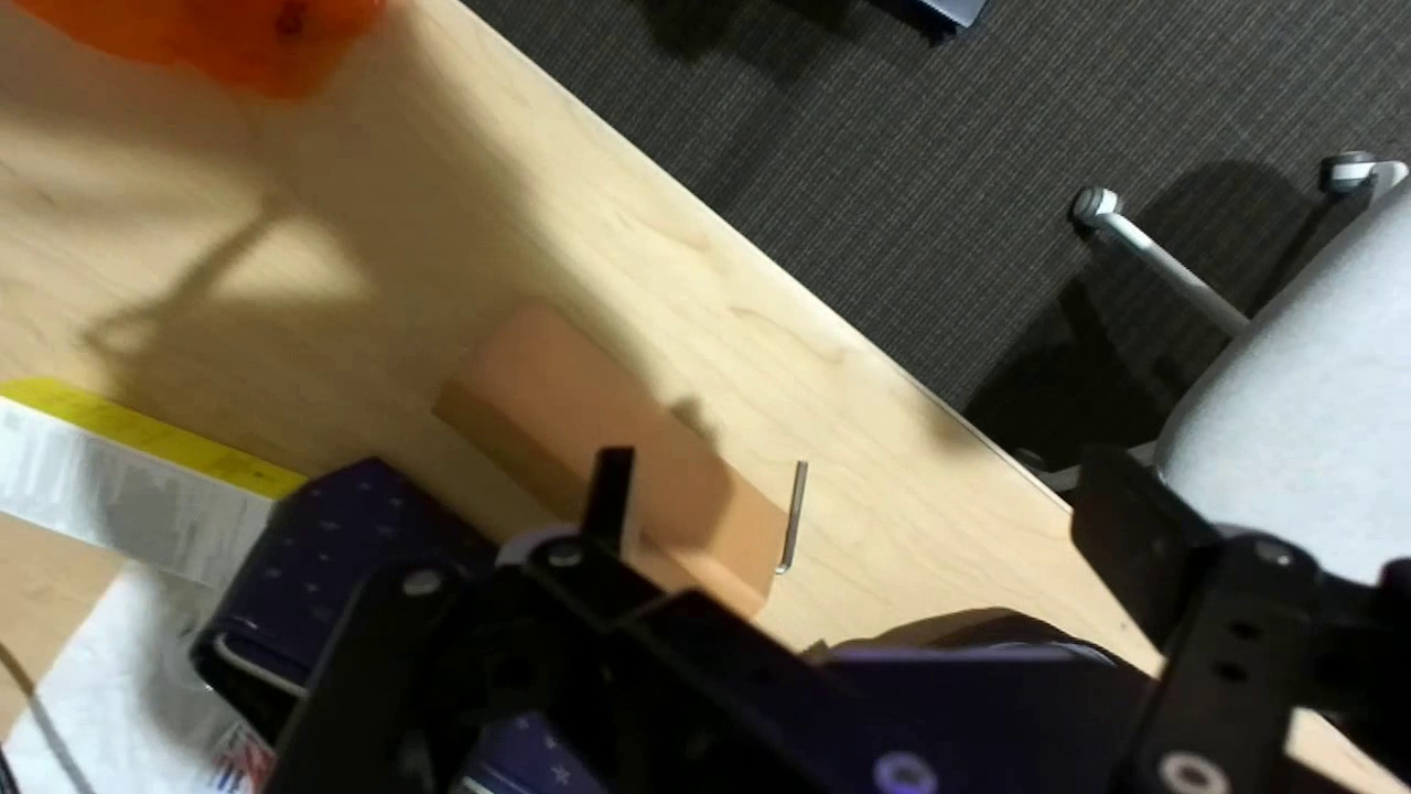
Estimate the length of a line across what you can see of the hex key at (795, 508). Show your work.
Physical size ≈ 5.8 cm
Opposite edges: (783, 575), (804, 461)
Size in the image = √((804 - 783)² + (575 - 461)²) = 116 px
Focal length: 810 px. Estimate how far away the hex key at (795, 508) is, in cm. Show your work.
Depth = focal length × physical size / size in the image = 810 × 5.8 / 116 = 40.5 cm
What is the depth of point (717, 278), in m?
0.37
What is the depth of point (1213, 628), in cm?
9.3
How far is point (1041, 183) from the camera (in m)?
1.11
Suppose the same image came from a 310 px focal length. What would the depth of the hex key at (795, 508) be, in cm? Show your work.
Depth = focal length × physical size / size in the image = 310 × 5.8 / 116 = 15.5 cm
